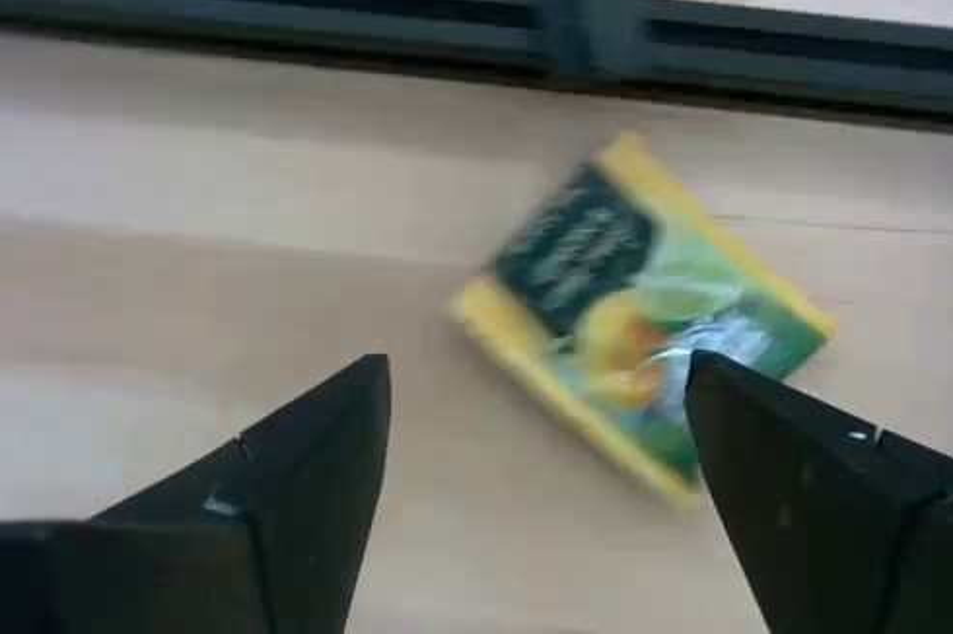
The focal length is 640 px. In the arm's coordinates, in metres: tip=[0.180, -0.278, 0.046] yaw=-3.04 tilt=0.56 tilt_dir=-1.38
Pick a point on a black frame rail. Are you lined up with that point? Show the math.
Black frame rail: at (456, 22)
Where the gripper would land: (546, 397)
Error right in the picture: about -0.022 m
Error up in the picture: about 0.096 m
Picture right, in the arm's axes = (cos(yaw), sin(yaw)) = (cos(-3.04), sin(-3.04)) = (-0.995, -0.101)
Picture up, in the arm's axes = (-sin(yaw), cos(yaw)) = (0.101, -0.995)
Move = error right * picture right + error up * picture up = -0.022 * (-0.995, -0.101) + 0.096 * (0.101, -0.995) = (0.032, -0.093) m
Goal = tip + move = (0.180, -0.278) + (0.032, -0.093) = (0.212, -0.371) m
Distance to move = sqrt(0.032^2 + (-0.093)^2) = 0.098 m
Lined up (within 0.02 m)? 0.098 >= 0.02, so no
